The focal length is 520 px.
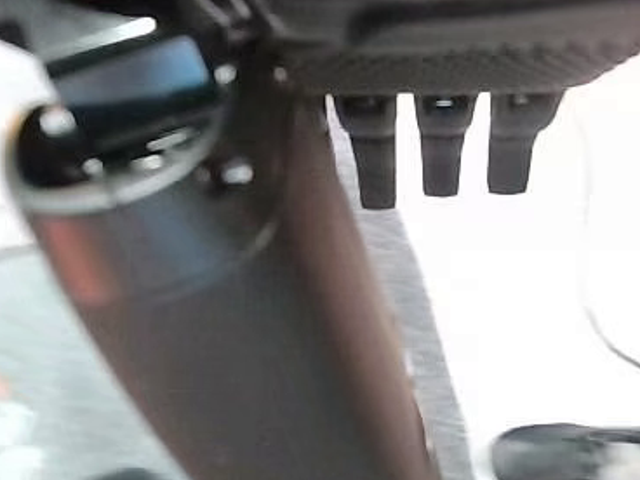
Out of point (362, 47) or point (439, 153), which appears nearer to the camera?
point (362, 47)

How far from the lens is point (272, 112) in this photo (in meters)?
0.062

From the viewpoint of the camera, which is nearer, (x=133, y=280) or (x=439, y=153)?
(x=133, y=280)

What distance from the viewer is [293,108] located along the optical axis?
2.56 inches

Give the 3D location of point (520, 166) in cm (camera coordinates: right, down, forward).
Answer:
(5.2, -1.9, 13.0)

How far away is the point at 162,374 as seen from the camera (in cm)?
6.6

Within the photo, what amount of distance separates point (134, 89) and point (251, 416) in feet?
0.141

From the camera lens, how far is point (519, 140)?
121 millimetres

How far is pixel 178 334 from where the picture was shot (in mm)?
63

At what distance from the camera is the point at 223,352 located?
6.6cm

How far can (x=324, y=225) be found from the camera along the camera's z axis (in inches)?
2.71

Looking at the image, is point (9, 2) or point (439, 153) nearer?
point (9, 2)

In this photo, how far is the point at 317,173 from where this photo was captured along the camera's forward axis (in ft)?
0.225

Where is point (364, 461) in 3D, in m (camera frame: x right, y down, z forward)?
(0.007, 0.035, 0.082)

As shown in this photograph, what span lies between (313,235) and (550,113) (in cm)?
6.9

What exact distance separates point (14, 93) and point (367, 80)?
950 millimetres

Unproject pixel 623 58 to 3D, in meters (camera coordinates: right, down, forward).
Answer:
(0.036, -0.022, 0.059)

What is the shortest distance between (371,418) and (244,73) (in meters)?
0.052

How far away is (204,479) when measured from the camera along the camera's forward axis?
77 mm

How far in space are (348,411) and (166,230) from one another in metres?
0.038

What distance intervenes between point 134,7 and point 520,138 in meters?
0.093
